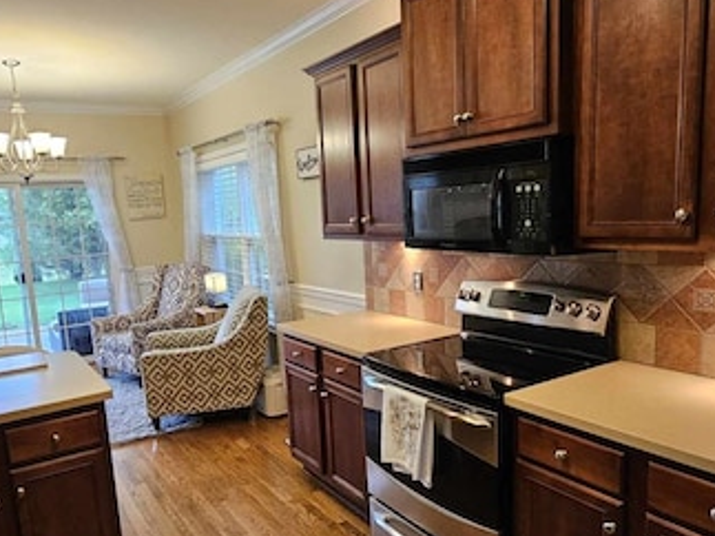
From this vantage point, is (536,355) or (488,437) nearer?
(488,437)

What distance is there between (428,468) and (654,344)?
2.98ft

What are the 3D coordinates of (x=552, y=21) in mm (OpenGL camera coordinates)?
(615, 791, -2036)

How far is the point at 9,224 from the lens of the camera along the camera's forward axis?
5853 mm

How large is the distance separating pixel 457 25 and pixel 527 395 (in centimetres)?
139

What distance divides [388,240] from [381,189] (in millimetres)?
257

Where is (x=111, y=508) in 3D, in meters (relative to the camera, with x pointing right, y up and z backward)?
(-0.96, -0.93, -2.19)

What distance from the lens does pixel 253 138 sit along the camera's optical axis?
15.3ft

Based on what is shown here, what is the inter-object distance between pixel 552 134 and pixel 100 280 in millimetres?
5599

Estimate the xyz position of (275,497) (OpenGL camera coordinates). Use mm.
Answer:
(-458, -1254, -3178)

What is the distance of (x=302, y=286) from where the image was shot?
448 cm

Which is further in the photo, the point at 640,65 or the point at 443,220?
the point at 443,220

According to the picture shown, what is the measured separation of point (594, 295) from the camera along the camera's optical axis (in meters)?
2.32

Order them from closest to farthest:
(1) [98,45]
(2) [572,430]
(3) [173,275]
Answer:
(2) [572,430] → (1) [98,45] → (3) [173,275]

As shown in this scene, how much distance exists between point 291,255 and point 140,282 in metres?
2.64

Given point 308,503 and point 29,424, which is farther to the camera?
point 308,503

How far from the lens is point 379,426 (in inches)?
99.8

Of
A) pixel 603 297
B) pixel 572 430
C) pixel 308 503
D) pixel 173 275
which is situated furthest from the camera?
pixel 173 275

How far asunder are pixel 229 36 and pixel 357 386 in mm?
2782

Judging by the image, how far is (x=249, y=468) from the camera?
3.54 metres

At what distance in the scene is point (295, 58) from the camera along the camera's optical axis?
4.25 metres

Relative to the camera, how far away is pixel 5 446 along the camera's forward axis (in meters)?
1.96
